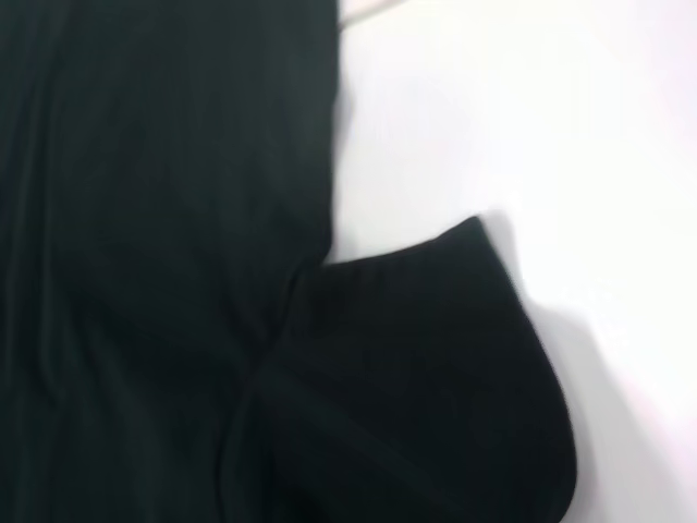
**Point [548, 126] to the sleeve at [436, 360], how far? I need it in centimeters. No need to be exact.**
Looks like 11cm.

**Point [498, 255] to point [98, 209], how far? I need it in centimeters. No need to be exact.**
Looks like 24cm.

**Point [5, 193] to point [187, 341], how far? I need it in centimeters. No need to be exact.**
Looks like 21cm.

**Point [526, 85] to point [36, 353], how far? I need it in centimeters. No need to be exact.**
Looks like 28cm.

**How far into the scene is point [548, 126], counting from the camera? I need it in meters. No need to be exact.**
Depth: 0.27m.

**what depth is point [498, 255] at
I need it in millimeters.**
That's 263mm.

